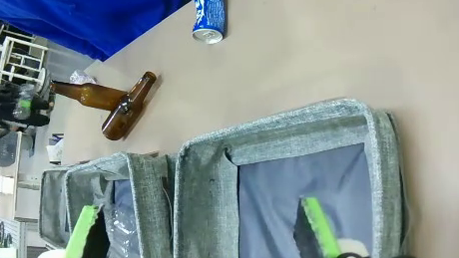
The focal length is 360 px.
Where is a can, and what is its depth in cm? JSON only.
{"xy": [210, 24], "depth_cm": 57.7}
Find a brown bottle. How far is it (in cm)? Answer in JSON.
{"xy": [124, 117], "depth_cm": 77.4}
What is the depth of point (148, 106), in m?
0.763
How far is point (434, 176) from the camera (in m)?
0.298
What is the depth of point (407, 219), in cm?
29.3
